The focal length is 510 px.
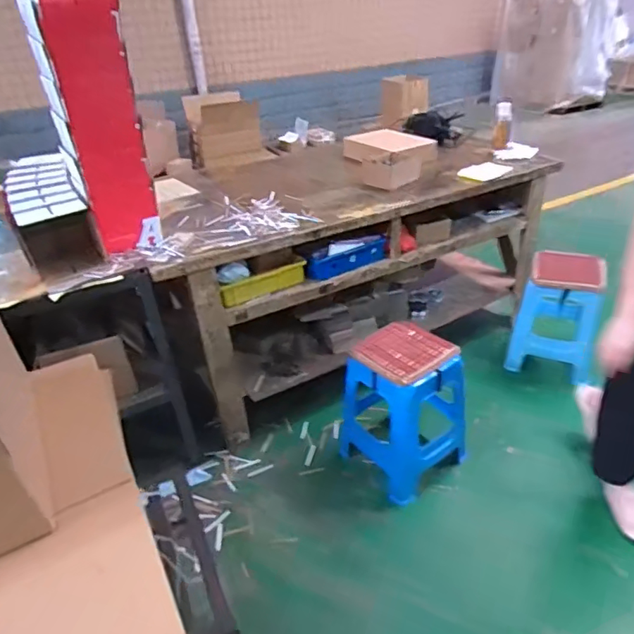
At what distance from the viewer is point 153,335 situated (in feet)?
5.445

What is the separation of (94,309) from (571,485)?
1.619m

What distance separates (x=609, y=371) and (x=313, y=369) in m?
1.068

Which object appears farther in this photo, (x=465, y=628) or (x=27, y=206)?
(x=465, y=628)

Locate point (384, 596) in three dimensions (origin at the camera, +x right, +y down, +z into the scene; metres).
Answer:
(0.219, 0.902, 1.638)

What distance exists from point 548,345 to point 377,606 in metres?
1.169

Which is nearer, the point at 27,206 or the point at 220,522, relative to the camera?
the point at 27,206

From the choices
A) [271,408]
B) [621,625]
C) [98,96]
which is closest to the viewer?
[98,96]

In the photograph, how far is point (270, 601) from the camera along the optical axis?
1571 mm

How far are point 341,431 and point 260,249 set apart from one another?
752 mm

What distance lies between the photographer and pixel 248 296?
1688mm

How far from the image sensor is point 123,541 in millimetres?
1141

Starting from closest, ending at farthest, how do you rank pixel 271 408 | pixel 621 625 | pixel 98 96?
pixel 98 96 < pixel 621 625 < pixel 271 408

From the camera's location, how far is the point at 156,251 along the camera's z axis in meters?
1.550

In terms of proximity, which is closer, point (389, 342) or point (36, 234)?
point (36, 234)

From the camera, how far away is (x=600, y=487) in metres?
1.615

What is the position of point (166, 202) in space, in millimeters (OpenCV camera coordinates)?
(-593, -455, 2099)

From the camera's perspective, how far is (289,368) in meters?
2.028

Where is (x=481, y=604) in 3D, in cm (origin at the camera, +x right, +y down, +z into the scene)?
(53.8, 93.9, 163.2)

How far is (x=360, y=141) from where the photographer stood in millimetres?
2189

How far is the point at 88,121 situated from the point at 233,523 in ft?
4.033

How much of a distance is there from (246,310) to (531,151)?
1.417 meters

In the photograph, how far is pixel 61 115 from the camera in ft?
4.410
